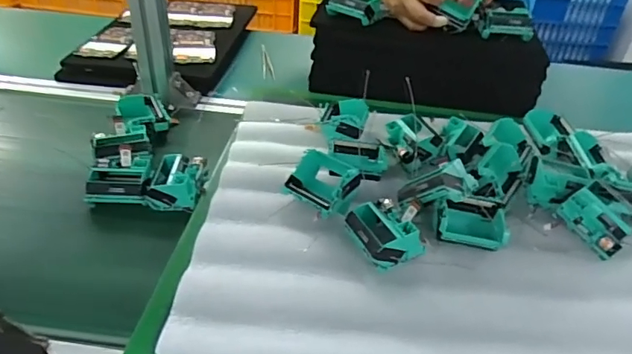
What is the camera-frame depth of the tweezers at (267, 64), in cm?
88.6
